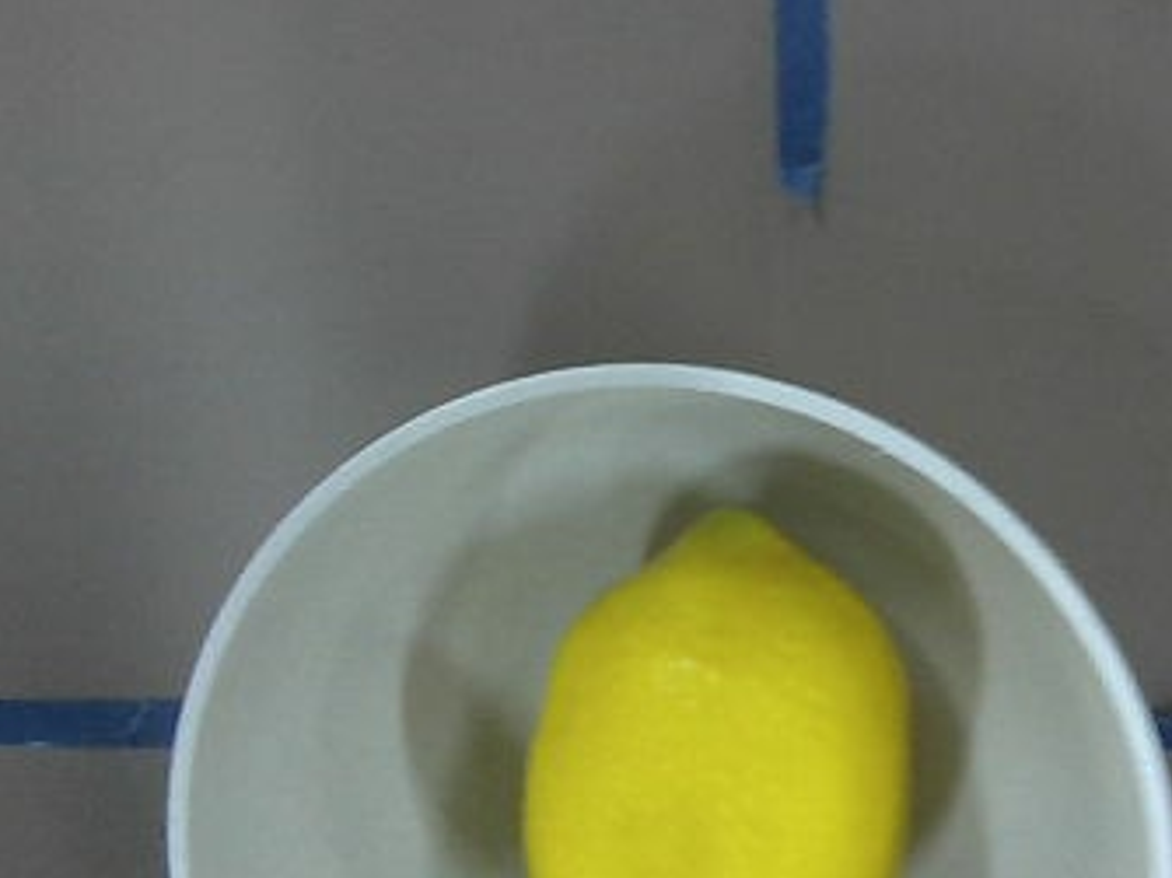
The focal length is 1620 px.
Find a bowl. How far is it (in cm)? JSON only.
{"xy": [376, 655], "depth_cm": 27.7}
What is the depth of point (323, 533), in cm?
24.3
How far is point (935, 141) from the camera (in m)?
0.287
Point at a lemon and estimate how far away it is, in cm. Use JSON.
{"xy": [718, 760], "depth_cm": 24.6}
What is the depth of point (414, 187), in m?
0.302
